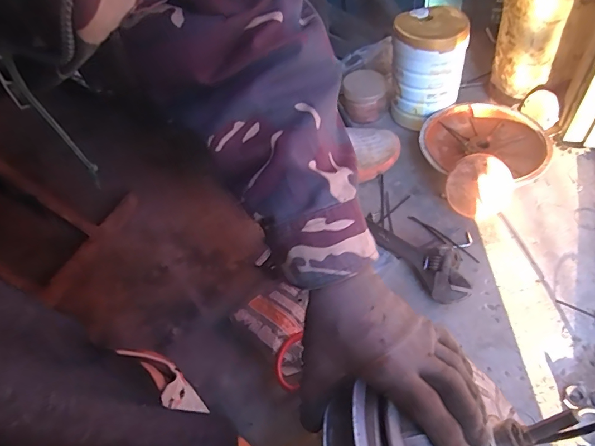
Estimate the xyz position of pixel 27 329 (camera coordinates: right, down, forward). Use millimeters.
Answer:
(-152, 63, 252)

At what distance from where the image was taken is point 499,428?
0.298 m

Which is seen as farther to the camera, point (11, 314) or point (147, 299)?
point (147, 299)

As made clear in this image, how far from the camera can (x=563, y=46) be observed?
674mm

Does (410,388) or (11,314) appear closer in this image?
(11,314)

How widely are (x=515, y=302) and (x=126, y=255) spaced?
1.993ft

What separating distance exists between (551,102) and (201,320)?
69.4cm

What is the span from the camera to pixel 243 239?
2.203 feet

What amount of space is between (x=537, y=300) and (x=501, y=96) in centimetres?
44.1

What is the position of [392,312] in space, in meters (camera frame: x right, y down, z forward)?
(0.077, 0.073, 0.312)

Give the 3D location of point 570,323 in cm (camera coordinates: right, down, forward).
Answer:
(37.1, 13.7, 49.5)

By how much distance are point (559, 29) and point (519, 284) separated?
43.9 cm

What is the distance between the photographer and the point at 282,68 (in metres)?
0.327

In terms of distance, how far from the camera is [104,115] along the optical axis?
2.943 ft

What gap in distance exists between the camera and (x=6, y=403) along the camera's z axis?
0.593 ft

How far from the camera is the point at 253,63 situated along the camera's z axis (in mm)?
327

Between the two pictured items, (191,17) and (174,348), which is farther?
(174,348)

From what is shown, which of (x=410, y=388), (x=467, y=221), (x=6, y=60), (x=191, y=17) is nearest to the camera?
(x=6, y=60)

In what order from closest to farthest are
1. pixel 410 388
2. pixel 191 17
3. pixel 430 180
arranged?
pixel 410 388 < pixel 191 17 < pixel 430 180

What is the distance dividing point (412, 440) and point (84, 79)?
2.973ft

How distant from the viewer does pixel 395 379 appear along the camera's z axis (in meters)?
0.282

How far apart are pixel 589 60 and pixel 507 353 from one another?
47.8 cm

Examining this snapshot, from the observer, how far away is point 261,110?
33.4 cm
